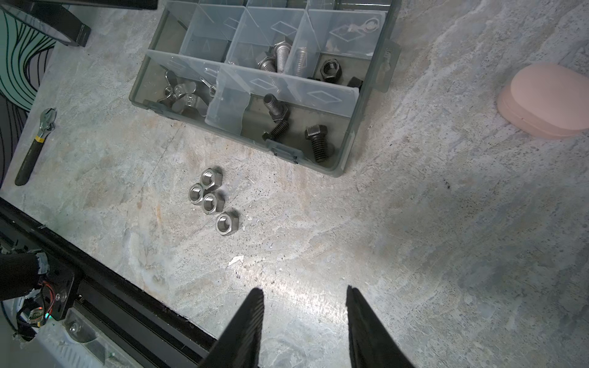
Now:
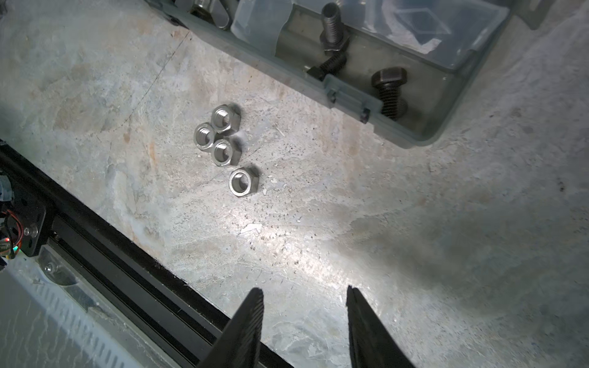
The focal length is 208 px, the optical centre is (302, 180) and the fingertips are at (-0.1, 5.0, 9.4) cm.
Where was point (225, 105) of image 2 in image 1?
[209, 168]
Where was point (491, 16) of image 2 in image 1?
[352, 92]
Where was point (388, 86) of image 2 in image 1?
[315, 137]
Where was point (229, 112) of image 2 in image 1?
[213, 173]
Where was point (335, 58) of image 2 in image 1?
[280, 125]
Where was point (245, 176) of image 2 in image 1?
[227, 219]
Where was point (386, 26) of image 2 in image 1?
[308, 100]
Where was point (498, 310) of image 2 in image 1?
[428, 291]
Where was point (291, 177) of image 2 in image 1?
[262, 213]
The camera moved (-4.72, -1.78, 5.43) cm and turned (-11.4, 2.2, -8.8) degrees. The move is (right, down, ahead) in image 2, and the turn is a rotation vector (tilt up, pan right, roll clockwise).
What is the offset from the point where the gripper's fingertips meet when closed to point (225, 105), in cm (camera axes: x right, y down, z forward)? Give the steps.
In image 1: (209, 168)
Lens distortion: small
With the camera's turn undone = (209, 168) rotated by (11.4, -2.2, 8.8) degrees = (202, 109)
Disparity in x = 202 - 225 = -23 px
Pixels from centre = 202 - 302 = -100 px
Depth = (focal length × move right - pixels from centre × move ahead) / disparity = (208 × (-4.72) - (-100) × 5.43) / (-23) = (-981.76 - (-543)) / (-23) = -438.76 / (-23) = 19.1 cm
Right of the camera ≈ -7.1 cm
Down from the camera ≈ -6.5 cm
Offset = (right, down, depth) - fingertips = (-7.1, -6.5, 19.1) - (-0.1, 5.0, 9.4) = (-7.0, -11.5, 9.7) cm
Is that point where the fingertips would close? no
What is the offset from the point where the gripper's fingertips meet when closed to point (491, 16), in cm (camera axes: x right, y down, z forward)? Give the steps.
In image 1: (352, 92)
Lens distortion: small
With the camera's turn undone = (352, 92) rotated by (11.4, -2.2, 8.8) degrees = (366, 49)
Disparity in x = 366 - 491 = -125 px
Pixels from centre = 366 - 302 = 64 px
Depth = (focal length × move right - pixels from centre × move ahead) / disparity = (208 × (-4.72) - 64 × 5.43) / (-125) = (-981.76 - 347.52) / (-125) = -1329.28 / (-125) = 10.6 cm
Right of the camera ≈ 9.6 cm
Down from the camera ≈ -7.9 cm
Offset = (right, down, depth) - fingertips = (9.6, -7.9, 10.6) - (-0.1, 5.0, 9.4) = (9.7, -12.9, 1.2) cm
Is that point where the fingertips would close? no
